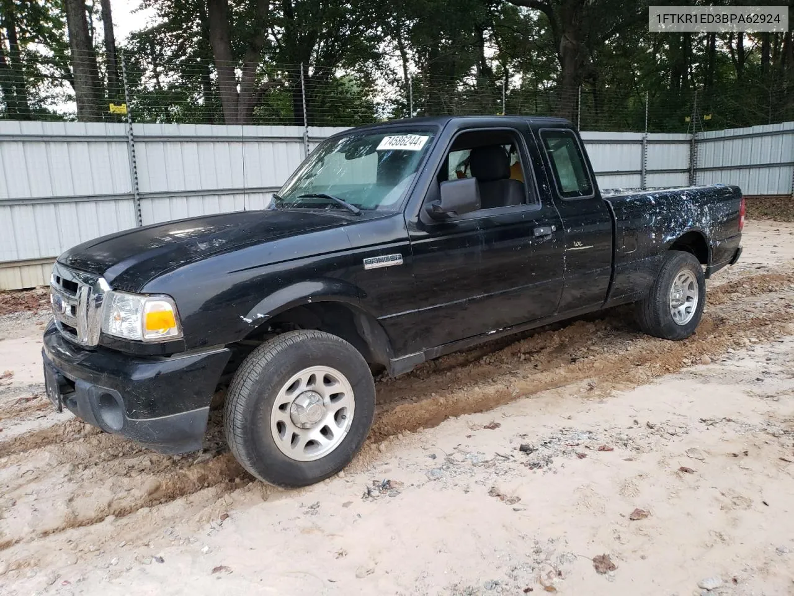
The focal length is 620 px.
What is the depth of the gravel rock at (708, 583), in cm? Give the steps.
Opposite edges: (698, 585), (722, 582)
Physical size ≈ 10.0 cm
Size in the image = √((722 - 698)² + (585 - 582)²) = 24 px
Depth = focal length × physical size / size in the image = 620 × 10.0 / 24 = 258.3 cm
